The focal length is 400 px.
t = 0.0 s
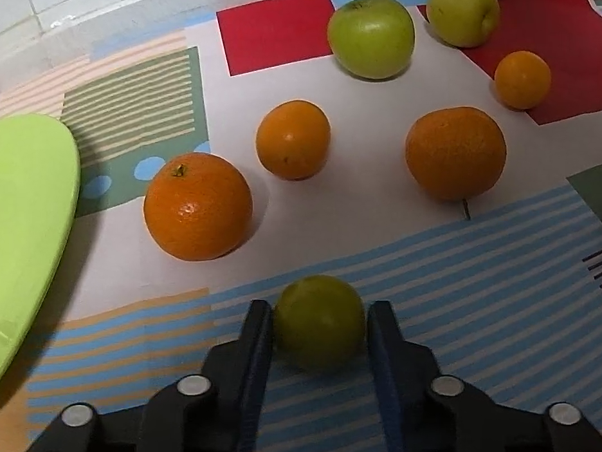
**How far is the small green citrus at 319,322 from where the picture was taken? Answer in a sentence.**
Along the camera's viewing axis, the small green citrus at 319,322 is 10.7 centimetres out.

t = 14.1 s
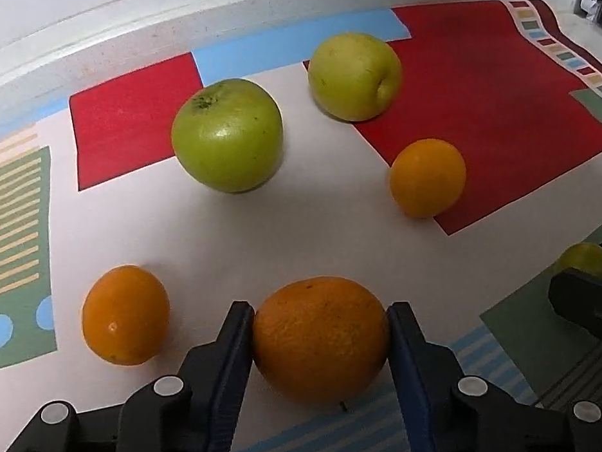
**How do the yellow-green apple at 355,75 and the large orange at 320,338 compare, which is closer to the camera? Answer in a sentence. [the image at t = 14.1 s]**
The yellow-green apple at 355,75 and the large orange at 320,338 differ in depth, and the closer of them is the large orange.

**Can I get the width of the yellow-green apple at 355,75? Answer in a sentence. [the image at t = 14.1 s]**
To grasp the yellow-green apple at 355,75, the gripper must open about 4.9 centimetres.

